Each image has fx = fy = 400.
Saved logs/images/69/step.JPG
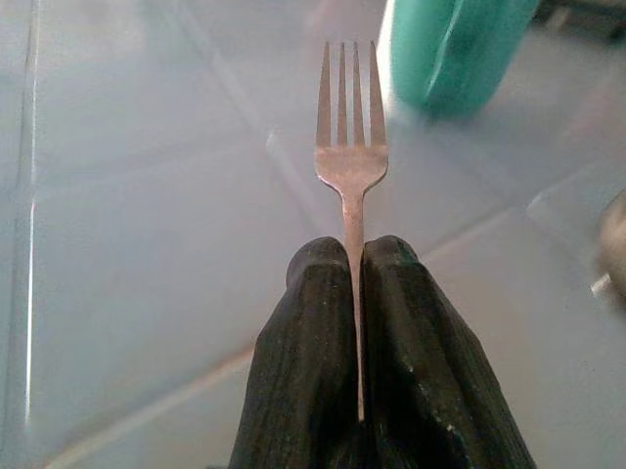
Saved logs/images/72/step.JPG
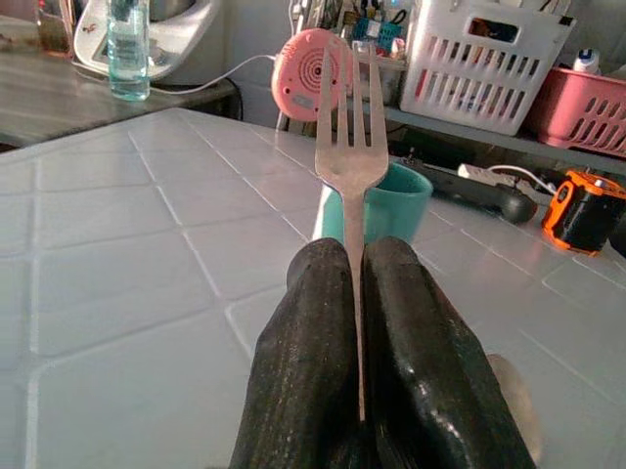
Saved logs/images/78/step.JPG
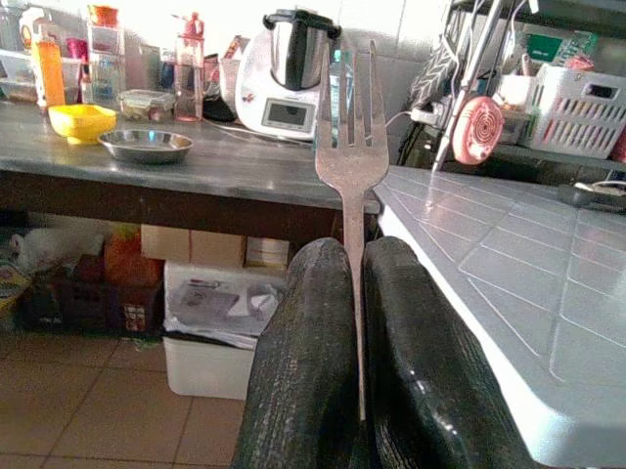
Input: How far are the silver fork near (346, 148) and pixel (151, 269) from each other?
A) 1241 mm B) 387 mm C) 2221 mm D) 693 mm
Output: A
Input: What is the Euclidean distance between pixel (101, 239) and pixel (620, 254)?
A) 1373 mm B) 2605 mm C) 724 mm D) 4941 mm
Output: A
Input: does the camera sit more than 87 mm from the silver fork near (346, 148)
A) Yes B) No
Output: A
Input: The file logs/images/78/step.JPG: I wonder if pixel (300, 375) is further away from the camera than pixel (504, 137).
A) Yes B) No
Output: B
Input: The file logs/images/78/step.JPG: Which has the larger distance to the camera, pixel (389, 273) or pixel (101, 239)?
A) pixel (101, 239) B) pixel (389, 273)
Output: A
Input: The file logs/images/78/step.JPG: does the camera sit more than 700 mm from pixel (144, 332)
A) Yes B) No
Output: A
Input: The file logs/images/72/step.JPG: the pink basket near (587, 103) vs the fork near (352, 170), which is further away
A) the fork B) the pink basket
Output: B
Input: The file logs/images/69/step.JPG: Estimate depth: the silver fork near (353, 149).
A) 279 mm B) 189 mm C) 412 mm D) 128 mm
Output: D
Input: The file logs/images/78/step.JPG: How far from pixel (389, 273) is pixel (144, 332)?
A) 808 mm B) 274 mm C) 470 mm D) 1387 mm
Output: D
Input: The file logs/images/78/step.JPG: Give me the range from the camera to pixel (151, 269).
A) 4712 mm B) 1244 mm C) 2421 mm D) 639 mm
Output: B
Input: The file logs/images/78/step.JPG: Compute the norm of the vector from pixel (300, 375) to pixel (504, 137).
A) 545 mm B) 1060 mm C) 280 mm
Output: B
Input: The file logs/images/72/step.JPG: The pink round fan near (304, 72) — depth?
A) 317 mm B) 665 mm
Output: B
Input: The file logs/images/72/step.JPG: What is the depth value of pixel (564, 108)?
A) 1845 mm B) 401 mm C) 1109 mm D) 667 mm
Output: D
